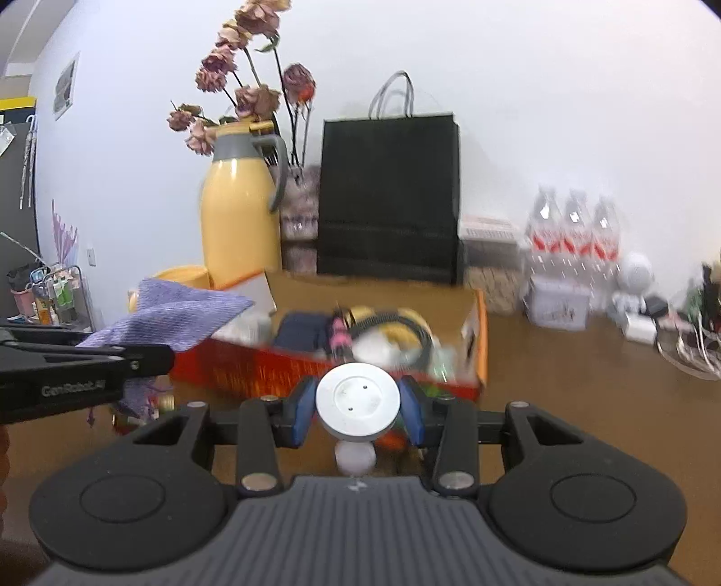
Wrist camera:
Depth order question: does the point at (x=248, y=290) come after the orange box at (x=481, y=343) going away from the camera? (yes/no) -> yes
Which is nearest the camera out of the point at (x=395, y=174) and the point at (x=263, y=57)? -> the point at (x=395, y=174)
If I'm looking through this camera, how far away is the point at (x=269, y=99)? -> approximately 0.495 metres
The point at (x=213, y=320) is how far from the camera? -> approximately 0.218 metres
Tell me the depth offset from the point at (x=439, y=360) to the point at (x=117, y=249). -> approximately 0.837 metres
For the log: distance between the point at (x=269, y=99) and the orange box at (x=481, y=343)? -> approximately 0.515 metres
